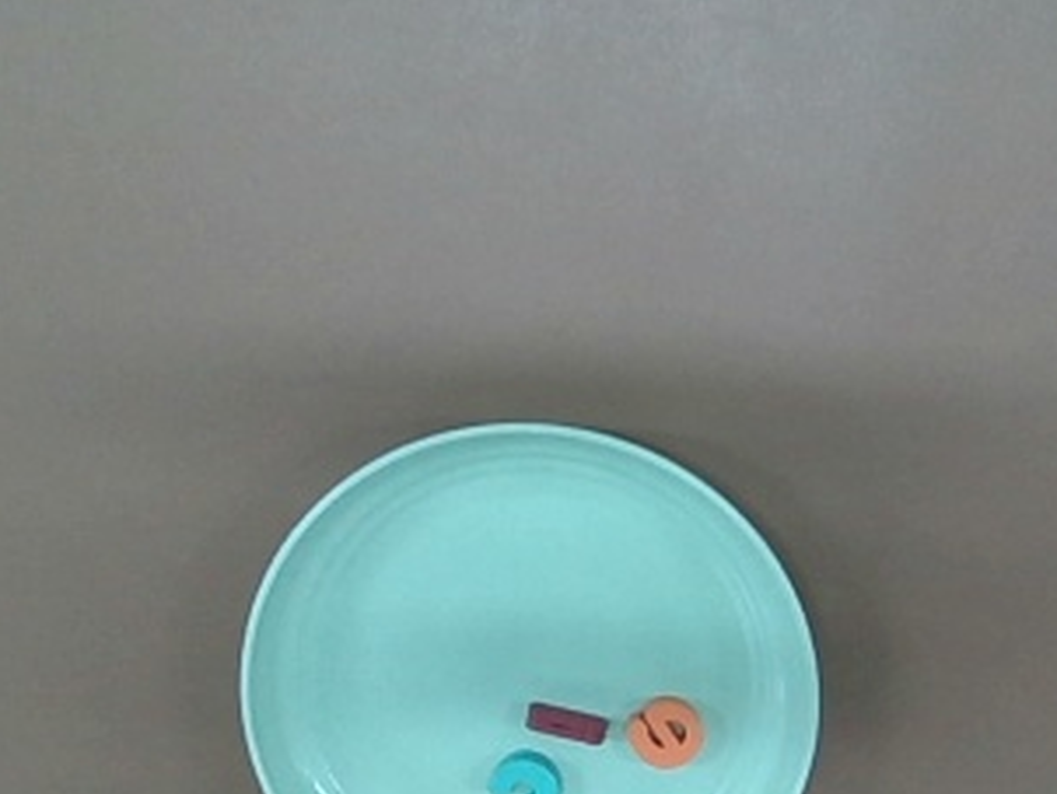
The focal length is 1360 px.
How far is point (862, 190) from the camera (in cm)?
44.5
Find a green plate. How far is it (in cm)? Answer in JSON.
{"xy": [495, 571], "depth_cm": 47.6}
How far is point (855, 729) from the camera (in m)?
0.489
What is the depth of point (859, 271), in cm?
45.2
